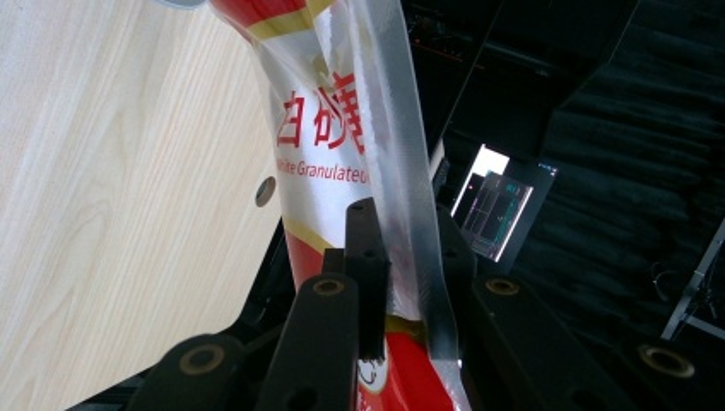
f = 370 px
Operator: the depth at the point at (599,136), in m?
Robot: about 1.71 m
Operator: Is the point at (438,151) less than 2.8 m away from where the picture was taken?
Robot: yep
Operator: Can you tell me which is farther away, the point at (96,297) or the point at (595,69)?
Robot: the point at (595,69)
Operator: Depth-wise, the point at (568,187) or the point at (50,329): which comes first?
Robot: the point at (50,329)
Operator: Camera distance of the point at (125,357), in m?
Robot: about 0.42 m
